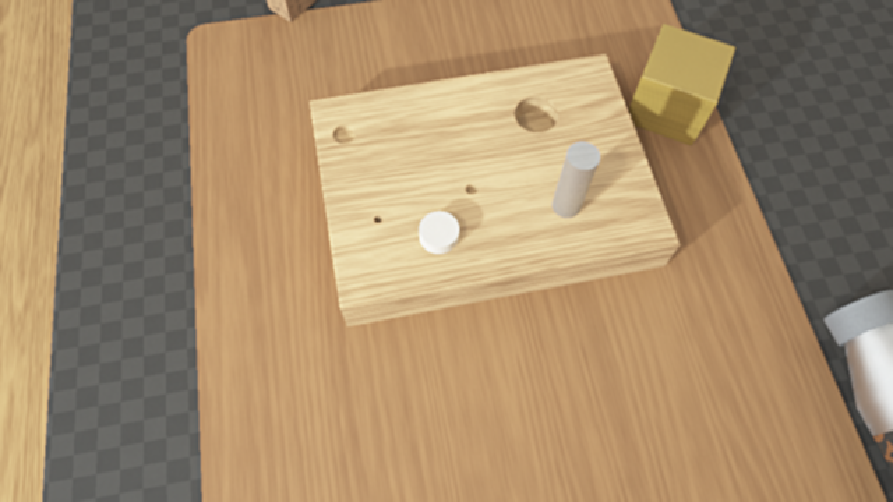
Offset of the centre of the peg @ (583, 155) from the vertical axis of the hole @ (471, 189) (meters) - 0.046 metres
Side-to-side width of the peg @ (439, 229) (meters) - 0.018 metres
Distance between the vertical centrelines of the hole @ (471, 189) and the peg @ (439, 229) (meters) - 0.029 metres
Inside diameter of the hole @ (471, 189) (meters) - 0.006 metres
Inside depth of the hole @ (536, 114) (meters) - 0.014 metres
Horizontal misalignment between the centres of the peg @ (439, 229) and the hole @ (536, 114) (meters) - 0.084 metres
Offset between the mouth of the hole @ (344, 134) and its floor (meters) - 0.004 metres
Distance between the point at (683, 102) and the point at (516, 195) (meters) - 0.099 metres
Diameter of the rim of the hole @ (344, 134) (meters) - 0.011 metres
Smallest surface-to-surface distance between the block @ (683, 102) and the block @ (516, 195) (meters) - 0.007 metres
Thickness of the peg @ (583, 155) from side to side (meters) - 0.014 metres
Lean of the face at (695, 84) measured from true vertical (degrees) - 90°
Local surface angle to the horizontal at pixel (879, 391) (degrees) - 66°
